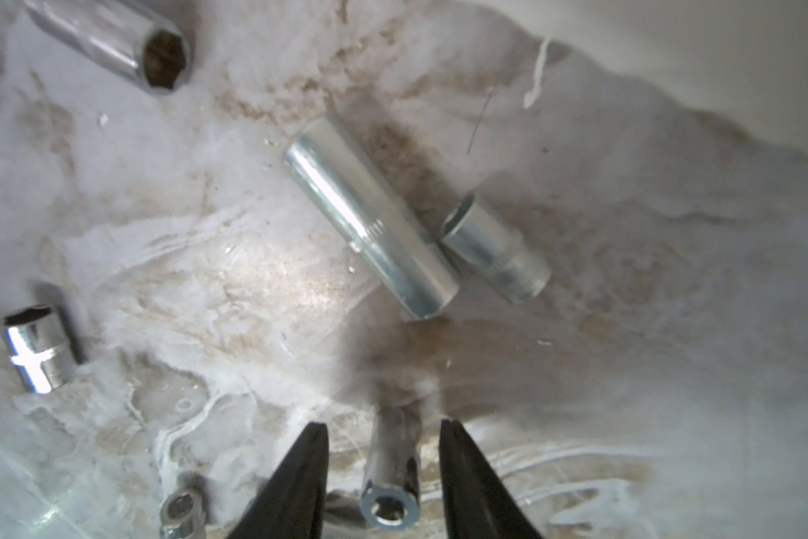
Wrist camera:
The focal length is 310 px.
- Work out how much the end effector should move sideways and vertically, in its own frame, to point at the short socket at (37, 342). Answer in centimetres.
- 11.3cm left; 2.0cm up
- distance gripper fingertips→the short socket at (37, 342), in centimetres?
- 11.6cm
